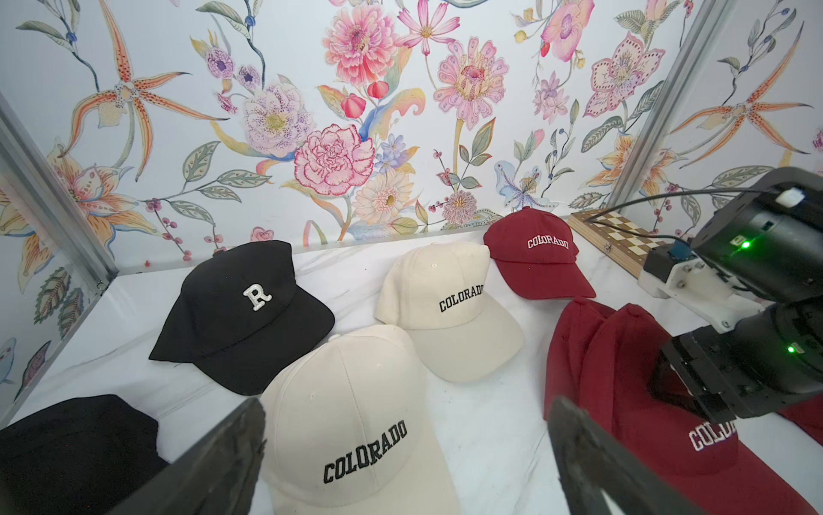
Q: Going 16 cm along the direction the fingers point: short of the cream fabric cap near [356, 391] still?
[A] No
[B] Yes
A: A
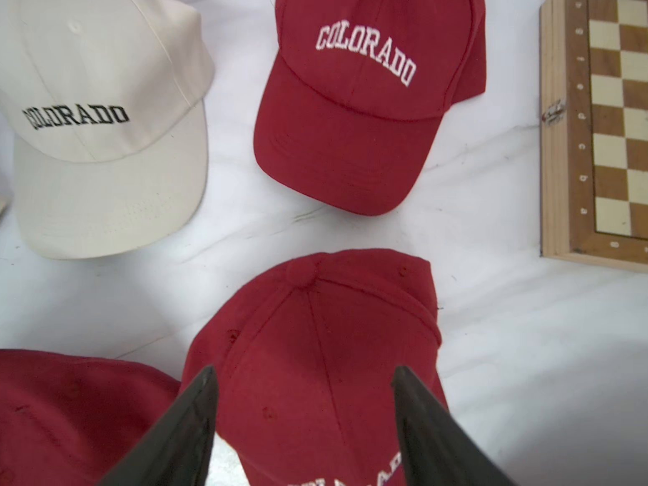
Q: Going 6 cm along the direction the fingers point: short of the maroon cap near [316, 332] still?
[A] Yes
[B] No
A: B
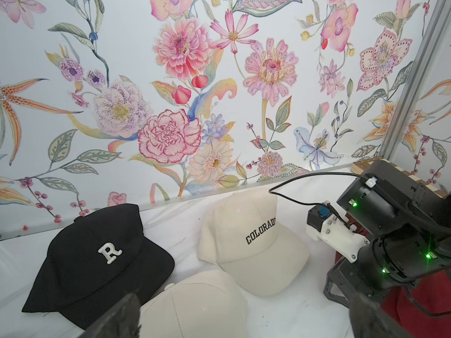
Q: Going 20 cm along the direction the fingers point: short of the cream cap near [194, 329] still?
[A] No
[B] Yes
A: A
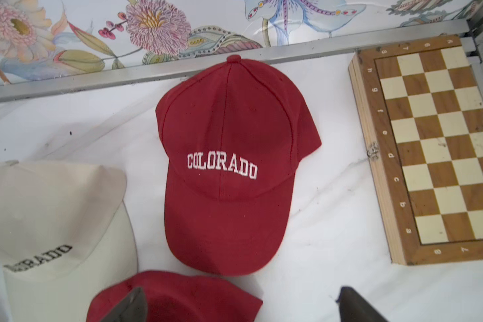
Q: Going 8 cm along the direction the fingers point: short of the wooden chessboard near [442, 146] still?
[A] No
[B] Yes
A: B
